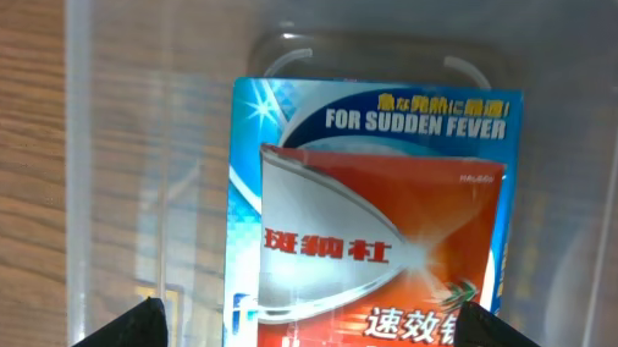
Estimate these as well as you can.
(1) What depth does the camera see the spot at pixel 530,290 at?
Solution: 173 mm
(2) The spot at pixel 616,175 further away than the spot at pixel 264,235? (yes/no)
Solution: yes
(3) Depth estimate for the spot at pixel 528,287, please.
Solution: 173 mm
(4) whats closer to the camera the spot at pixel 285,92 or the spot at pixel 204,166
Solution: the spot at pixel 285,92
(5) please estimate depth for the spot at pixel 574,230
Solution: 168 mm
(6) How far apart, point to point, are the spot at pixel 616,175 and the spot at pixel 285,92?
Solution: 142 mm
(7) Quick check: how far is the spot at pixel 574,230 from the spot at pixel 264,235?
Solution: 135 mm
